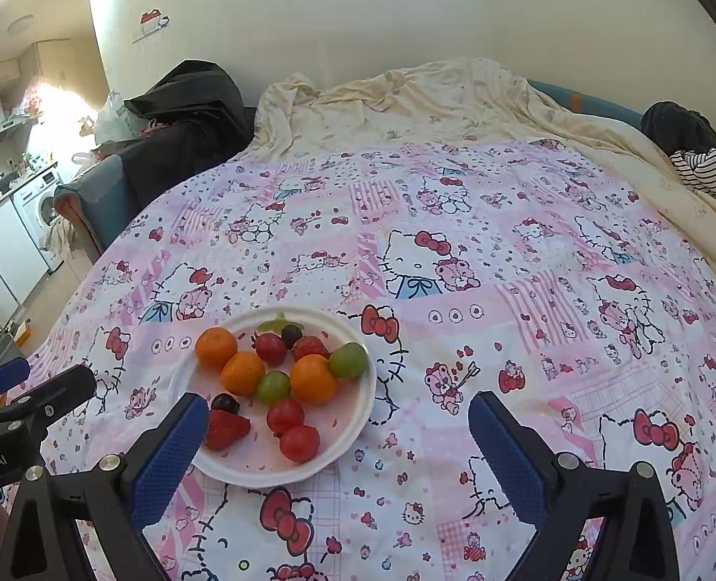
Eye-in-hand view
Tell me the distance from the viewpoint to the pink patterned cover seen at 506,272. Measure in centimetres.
34.9
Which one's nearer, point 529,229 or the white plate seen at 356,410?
white plate seen at 356,410
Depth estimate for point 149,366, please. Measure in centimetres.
30.3
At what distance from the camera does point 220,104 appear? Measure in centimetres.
96.4
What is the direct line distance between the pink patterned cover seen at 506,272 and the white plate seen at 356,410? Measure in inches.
9.3
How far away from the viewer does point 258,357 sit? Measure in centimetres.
28.4
